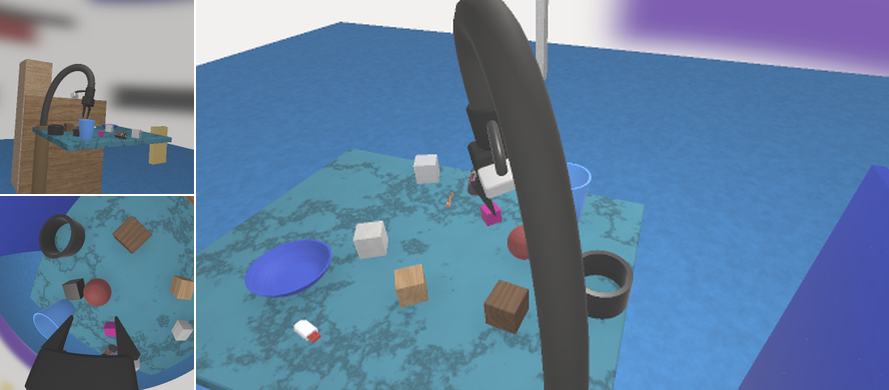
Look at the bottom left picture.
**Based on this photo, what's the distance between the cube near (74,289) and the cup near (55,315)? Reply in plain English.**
It's about 0.068 meters.

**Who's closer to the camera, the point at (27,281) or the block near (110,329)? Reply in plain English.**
The block near (110,329), I think.

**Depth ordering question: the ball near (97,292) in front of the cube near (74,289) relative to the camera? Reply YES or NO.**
YES

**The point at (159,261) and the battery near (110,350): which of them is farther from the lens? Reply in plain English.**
The more distant is the battery near (110,350).

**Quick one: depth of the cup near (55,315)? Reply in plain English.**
About 0.186 meters.

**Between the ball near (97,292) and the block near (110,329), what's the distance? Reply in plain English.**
About 0.110 meters.

